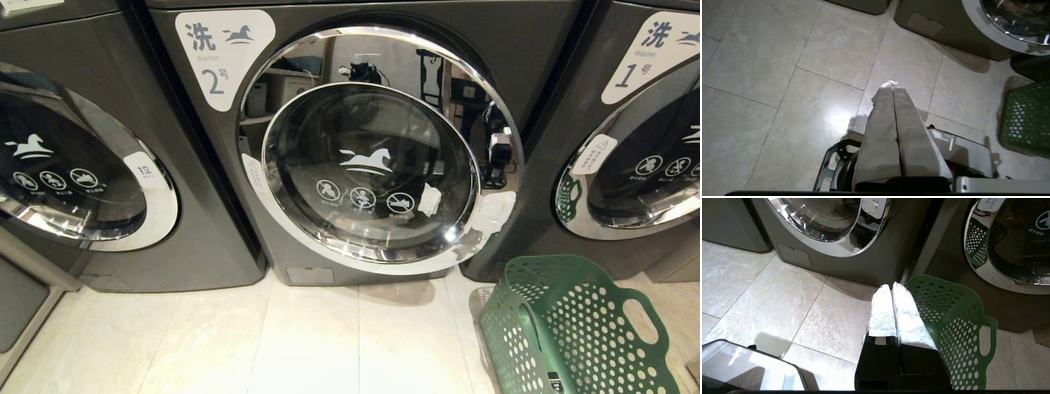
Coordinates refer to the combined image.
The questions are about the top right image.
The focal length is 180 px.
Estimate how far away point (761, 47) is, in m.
0.825
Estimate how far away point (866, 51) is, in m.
0.891
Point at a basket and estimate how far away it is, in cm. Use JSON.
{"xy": [1025, 119], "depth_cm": 80.2}
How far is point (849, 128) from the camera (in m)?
0.826
